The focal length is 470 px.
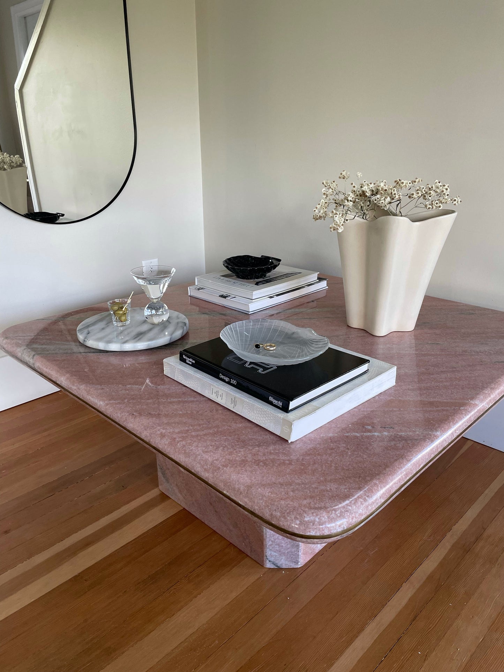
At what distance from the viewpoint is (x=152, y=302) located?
1.11m

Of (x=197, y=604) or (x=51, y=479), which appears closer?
(x=197, y=604)

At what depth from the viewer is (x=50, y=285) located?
1.71 metres

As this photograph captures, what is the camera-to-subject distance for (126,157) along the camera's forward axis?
1.78 meters

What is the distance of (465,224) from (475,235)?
0.14ft

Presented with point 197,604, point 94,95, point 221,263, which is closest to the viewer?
point 197,604

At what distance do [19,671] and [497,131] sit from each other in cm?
158

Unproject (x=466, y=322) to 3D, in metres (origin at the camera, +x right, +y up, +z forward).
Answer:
(0.54, 0.03, 1.16)

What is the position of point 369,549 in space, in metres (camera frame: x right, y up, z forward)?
(0.27, -0.50, 1.09)

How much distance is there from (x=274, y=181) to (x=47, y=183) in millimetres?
812

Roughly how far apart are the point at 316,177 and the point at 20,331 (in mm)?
1081

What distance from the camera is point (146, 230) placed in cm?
194

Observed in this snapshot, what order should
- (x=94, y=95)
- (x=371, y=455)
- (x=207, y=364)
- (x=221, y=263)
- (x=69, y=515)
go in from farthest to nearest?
(x=221, y=263)
(x=94, y=95)
(x=69, y=515)
(x=207, y=364)
(x=371, y=455)

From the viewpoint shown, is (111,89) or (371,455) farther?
(111,89)

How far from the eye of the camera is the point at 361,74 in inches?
56.2

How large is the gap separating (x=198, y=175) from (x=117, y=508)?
143 centimetres

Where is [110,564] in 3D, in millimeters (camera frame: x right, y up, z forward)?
(-321, -516, 1053)

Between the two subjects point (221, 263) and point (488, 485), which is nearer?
point (488, 485)

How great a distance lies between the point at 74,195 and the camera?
169 centimetres

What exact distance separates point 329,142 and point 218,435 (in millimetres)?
1225

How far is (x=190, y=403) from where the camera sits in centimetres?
77

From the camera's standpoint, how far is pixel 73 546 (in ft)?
3.62

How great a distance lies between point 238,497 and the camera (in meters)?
0.58
